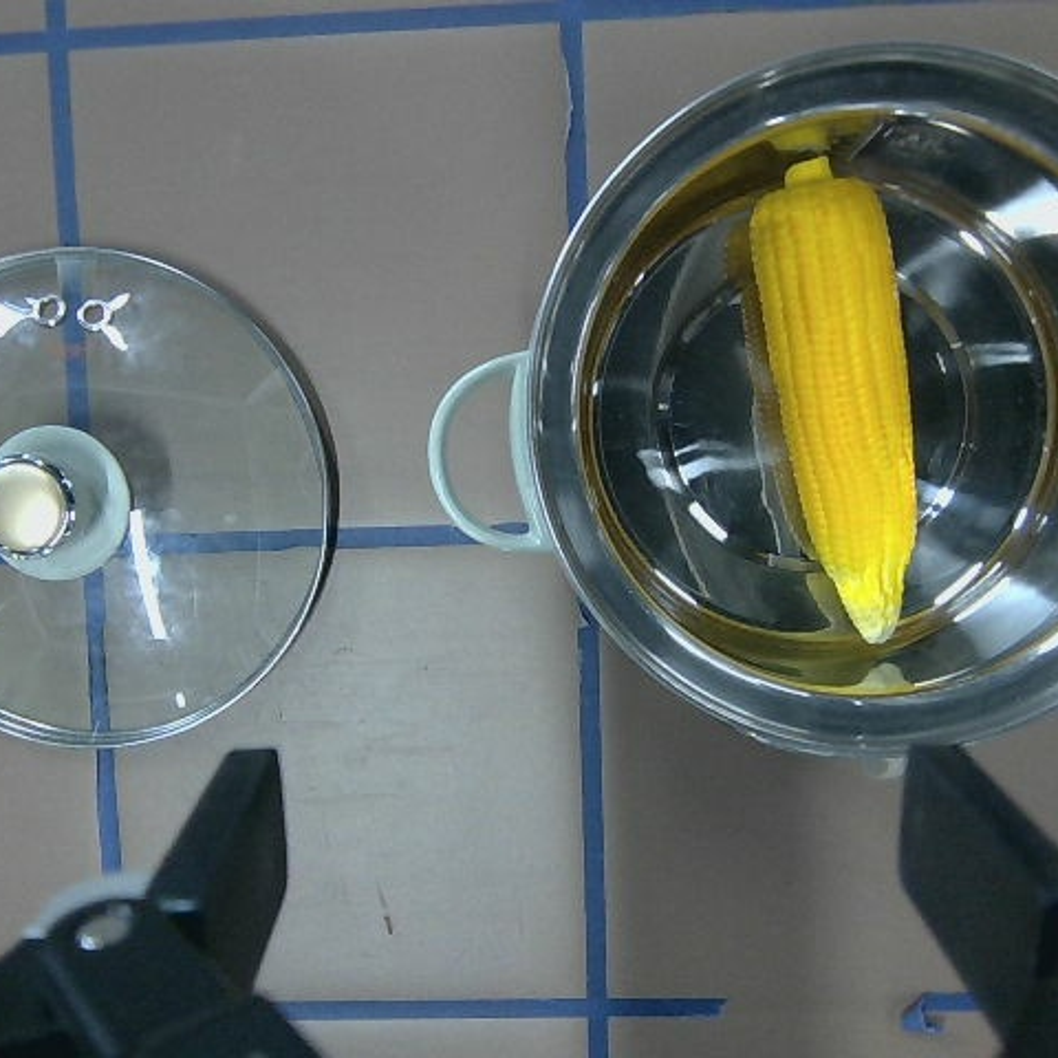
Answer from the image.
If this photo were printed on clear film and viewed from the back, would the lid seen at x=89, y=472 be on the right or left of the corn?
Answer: Right.
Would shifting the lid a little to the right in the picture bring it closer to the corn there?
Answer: Yes.
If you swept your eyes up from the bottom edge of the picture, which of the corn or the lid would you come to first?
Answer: The lid.
